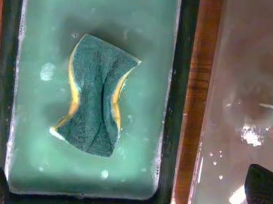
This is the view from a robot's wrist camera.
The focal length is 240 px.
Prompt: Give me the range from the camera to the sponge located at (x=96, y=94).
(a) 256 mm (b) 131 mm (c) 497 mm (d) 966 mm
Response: a

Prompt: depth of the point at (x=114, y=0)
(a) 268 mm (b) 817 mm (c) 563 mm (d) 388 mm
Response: a

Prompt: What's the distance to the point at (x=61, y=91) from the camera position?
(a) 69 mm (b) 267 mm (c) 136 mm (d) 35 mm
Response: b

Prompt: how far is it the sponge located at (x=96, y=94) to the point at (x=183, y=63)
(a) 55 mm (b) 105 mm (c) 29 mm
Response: b

